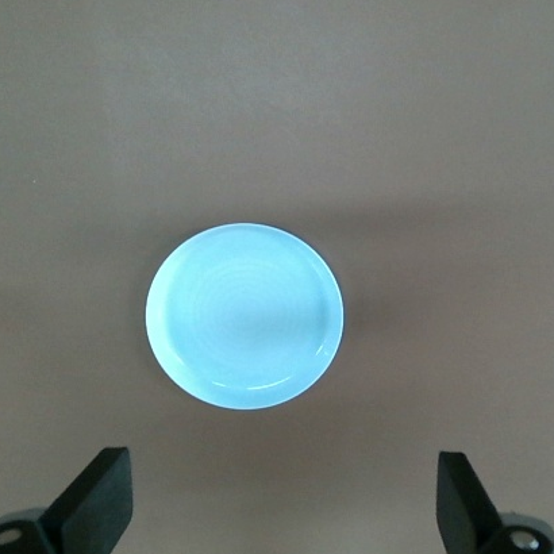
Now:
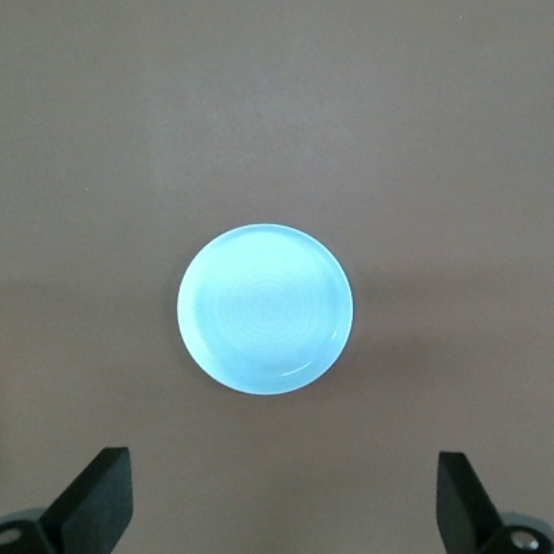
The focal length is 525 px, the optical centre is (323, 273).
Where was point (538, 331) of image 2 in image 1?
[543, 334]
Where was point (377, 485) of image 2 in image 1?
[368, 495]
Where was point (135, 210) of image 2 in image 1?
[94, 205]
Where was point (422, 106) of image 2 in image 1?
[424, 85]
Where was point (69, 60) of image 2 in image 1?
[4, 26]
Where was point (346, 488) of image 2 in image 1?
[335, 498]
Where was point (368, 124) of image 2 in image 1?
[362, 107]
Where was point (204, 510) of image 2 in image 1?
[184, 524]
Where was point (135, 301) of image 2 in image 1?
[99, 309]
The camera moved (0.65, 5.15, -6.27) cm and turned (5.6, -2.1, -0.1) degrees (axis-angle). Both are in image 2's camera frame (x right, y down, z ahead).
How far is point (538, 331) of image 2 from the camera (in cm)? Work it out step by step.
Same point in image 1: (543, 334)
Lens distortion: small
Corrected for the turn = (543, 334) rotated by (-5.6, 2.1, 0.1) degrees = (570, 389)
Parallax in y = 389 - 331 = 58 px
Pixels from centre = 389 - 273 = 116 px
Depth = (focal length * move down - pixels from centre * move ahead) / parallax = (525 * 5.15 - 116 * (-6.27)) / 58 = (2703.75 - (-727.32)) / 58 = 3431.07 / 58 = 59.2 cm
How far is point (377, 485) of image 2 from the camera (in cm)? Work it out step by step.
Same point in image 1: (368, 495)
Lens distortion: small
Corrected for the turn = (368, 495) rotated by (-5.6, 2.1, 0.1) degrees = (390, 559)
Parallax in y = 559 - 485 = 74 px
Pixels from centre = 559 - 273 = 286 px
Depth = (focal length * move down - pixels from centre * move ahead) / parallax = (525 * 5.15 - 286 * (-6.27)) / 74 = (2703.75 - (-1793.22)) / 74 = 4496.97 / 74 = 60.8 cm
